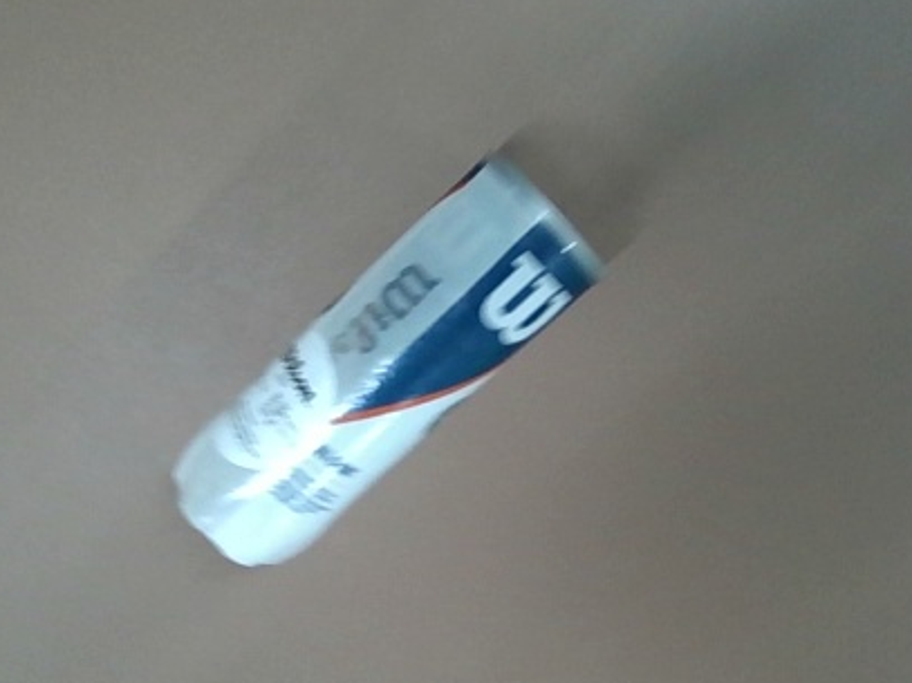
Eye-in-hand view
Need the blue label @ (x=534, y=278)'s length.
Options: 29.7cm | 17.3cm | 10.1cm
10.1cm
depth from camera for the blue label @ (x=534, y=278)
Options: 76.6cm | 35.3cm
35.3cm
